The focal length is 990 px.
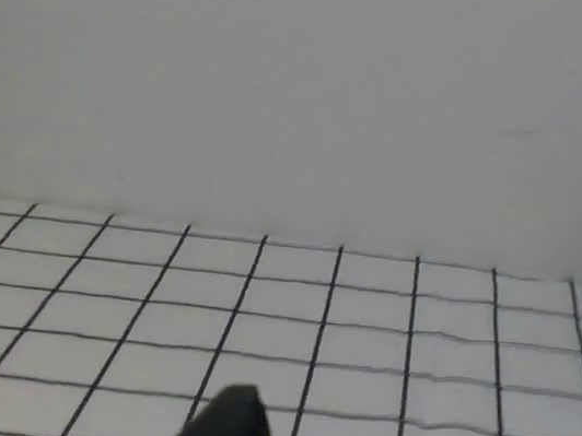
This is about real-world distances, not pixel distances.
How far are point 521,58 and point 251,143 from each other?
16.7 centimetres

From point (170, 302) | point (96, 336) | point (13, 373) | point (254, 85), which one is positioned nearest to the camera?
point (13, 373)

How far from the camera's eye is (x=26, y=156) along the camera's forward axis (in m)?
0.62

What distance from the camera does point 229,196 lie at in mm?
610

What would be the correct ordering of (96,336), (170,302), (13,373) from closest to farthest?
1. (13,373)
2. (96,336)
3. (170,302)

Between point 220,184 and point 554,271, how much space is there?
0.691 feet

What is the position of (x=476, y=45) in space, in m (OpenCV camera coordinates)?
(0.104, -0.098, 0.546)

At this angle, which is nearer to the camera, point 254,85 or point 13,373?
point 13,373

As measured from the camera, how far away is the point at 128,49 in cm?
58.2

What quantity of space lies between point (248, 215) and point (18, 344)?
0.17m

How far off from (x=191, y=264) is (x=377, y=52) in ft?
0.52

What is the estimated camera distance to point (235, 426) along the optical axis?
0.339ft

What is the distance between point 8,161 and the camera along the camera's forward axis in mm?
625

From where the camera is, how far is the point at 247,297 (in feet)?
1.79

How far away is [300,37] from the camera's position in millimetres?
562

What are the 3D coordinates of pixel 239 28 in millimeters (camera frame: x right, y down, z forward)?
(-29, -107, 565)

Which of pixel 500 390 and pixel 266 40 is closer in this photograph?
pixel 500 390

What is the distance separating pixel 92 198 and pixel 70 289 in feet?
0.32

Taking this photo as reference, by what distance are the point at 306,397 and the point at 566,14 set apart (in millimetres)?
252

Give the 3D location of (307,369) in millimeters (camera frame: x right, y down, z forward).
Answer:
(8, 75, 488)

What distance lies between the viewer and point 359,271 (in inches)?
22.83

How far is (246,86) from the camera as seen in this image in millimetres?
579

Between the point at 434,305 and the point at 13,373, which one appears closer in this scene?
the point at 13,373
